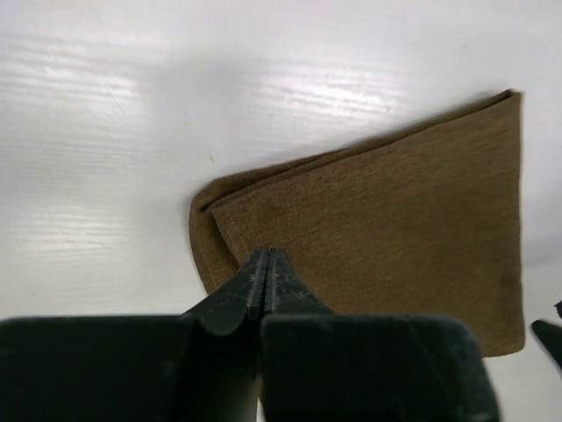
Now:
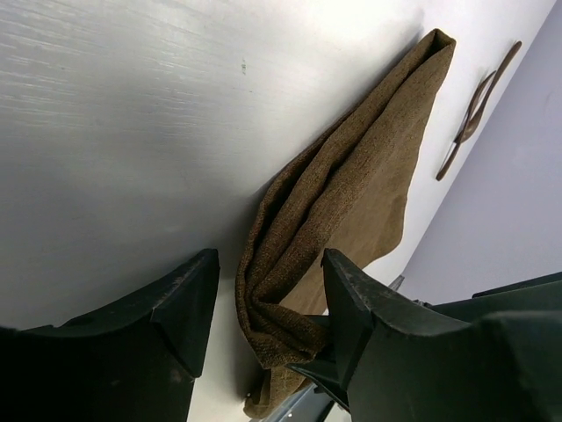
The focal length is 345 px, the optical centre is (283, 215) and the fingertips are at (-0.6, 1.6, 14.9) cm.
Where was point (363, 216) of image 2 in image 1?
[433, 277]
